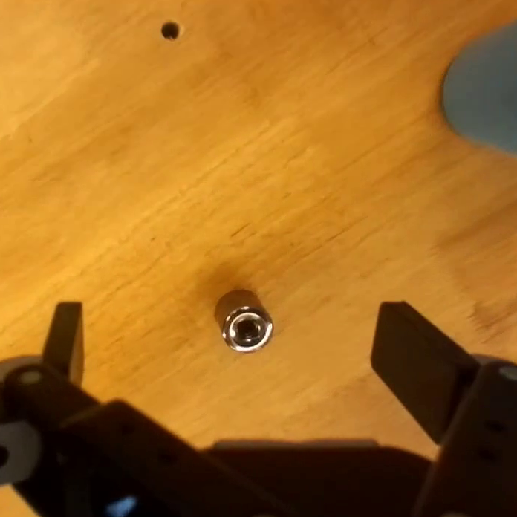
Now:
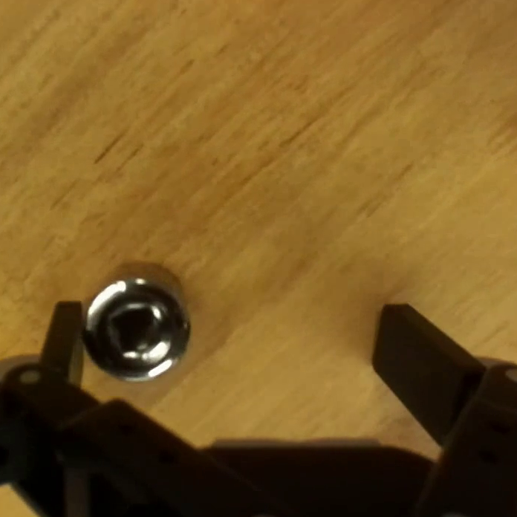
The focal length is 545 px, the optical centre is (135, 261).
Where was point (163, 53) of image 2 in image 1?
[275, 187]
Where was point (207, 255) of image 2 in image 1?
[279, 289]
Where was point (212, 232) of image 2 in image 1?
[284, 278]
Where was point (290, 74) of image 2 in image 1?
[337, 206]
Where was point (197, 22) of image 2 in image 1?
[295, 174]
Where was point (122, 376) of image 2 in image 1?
[231, 346]
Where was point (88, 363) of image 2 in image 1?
[208, 335]
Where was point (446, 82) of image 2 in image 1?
[412, 221]
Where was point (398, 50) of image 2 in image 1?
[392, 202]
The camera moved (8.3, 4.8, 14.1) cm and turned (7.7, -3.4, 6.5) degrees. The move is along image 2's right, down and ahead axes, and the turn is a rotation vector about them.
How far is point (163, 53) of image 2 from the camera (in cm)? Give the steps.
Match in image 1: (275, 187)
Lens distortion: small
With the camera's turn undone = (275, 187) rotated by (-7.7, 3.4, -6.5) degrees = (303, 243)
Disparity in y = 243 - 53 = 190 px
Pixels from centre = 243 - 261 = -18 px
Depth = (focal length * move down - pixels from centre * move ahead) / disparity = (545 * 4.8 - (-18) * 14.1) / 190 = (2616 - (-253.8)) / 190 = 2869.8 / 190 = 15.1 cm
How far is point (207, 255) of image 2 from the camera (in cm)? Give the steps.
Match in image 1: (279, 289)
Lens distortion: small
With the camera's turn undone = (279, 289) rotated by (-7.7, 3.4, -6.5) degrees = (323, 345)
Disparity in x = 323 - 207 = 116 px
Pixels from centre = 323 - 135 = 188 px
Depth = (focal length * move right - pixels from centre * move ahead) / disparity = (545 * 8.3 - 188 * 14.1) / 116 = (4523.5 - 2650.8) / 116 = 1872.7 / 116 = 16.1 cm
